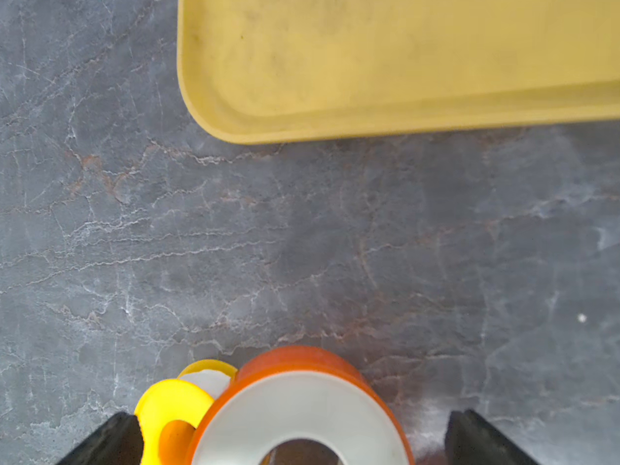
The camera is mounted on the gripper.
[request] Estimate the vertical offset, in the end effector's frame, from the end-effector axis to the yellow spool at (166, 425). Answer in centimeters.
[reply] Shift 4.1 centimeters down.
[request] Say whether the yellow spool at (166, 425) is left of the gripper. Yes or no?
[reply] yes
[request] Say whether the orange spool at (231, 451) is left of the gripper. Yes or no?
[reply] yes
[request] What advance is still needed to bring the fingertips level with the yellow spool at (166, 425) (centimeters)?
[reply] That'd be 2.8 centimeters.
